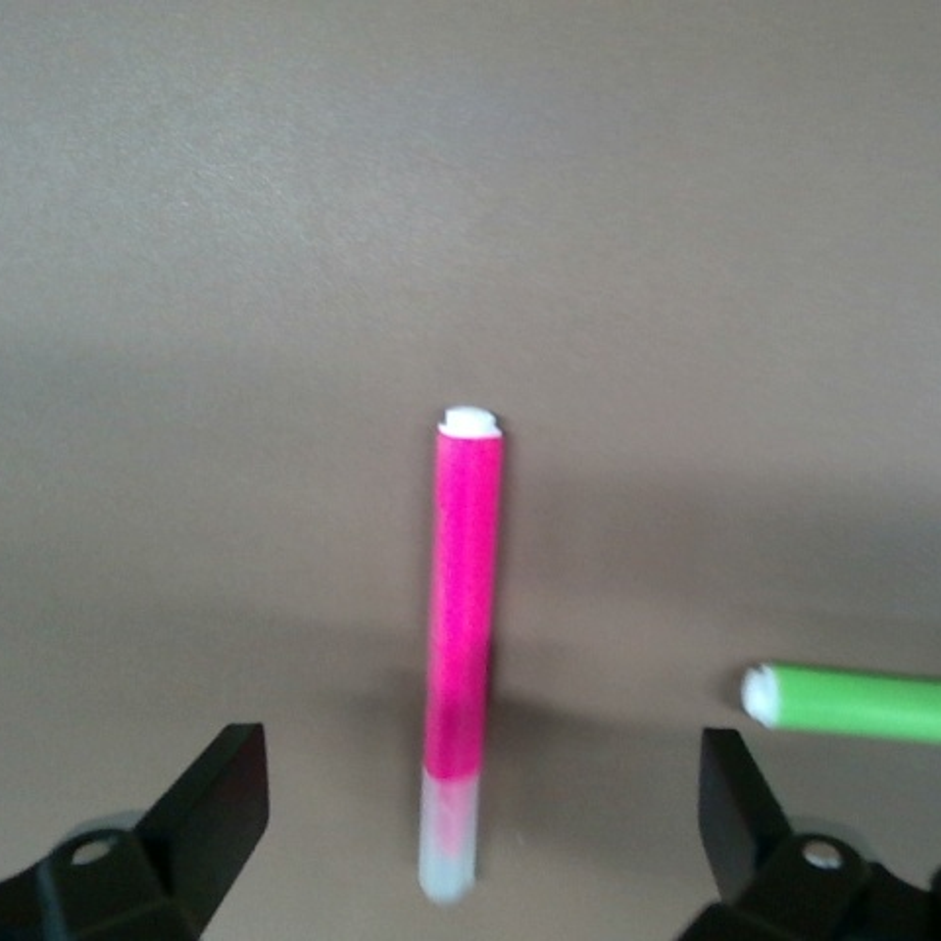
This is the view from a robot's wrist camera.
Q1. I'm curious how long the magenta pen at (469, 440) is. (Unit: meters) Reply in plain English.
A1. Roughly 0.140 meters at its longest.

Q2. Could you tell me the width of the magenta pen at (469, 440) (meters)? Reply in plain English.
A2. It's about 0.015 meters across.

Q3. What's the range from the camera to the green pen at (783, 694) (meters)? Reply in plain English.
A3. About 0.196 meters from the camera.

